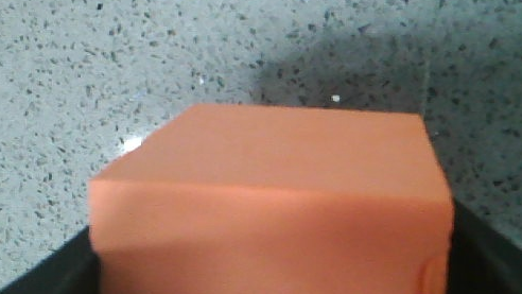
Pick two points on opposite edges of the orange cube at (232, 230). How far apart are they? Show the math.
Physical span ≈ 5.8 cm
Endpoints: (90, 230), (450, 230)
Span in pixels = 450 − 90 = 360 px
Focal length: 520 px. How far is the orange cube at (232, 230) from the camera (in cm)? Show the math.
Depth = focal length × physical span ÷ span in pixels = 520 × 5.8 ÷ 360 = 8.4 cm
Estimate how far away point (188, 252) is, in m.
0.083
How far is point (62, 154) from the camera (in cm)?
18.5
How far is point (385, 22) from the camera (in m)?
0.158
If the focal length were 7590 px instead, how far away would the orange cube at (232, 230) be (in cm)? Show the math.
Depth = focal length × physical span ÷ span in pixels = 7590 × 5.8 ÷ 360 = 122.3 cm
